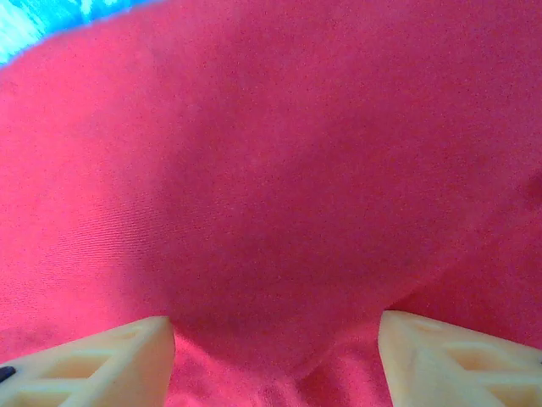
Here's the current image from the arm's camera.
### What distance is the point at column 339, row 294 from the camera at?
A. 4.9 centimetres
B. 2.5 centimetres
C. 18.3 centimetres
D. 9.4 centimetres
D.

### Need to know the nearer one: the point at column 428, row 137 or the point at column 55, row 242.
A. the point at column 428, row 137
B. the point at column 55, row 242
A.

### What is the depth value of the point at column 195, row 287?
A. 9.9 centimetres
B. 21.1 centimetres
A.

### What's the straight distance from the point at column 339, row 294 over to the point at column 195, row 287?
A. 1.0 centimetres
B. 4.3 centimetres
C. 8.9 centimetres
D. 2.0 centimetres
B.

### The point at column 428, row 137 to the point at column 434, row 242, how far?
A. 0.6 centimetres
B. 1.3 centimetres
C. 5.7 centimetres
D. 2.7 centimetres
D.

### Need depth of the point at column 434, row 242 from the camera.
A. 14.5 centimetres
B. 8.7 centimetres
B.

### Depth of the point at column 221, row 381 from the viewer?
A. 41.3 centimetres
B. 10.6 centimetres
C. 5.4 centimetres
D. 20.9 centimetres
B.

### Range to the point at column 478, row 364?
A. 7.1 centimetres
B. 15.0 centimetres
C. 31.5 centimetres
A.

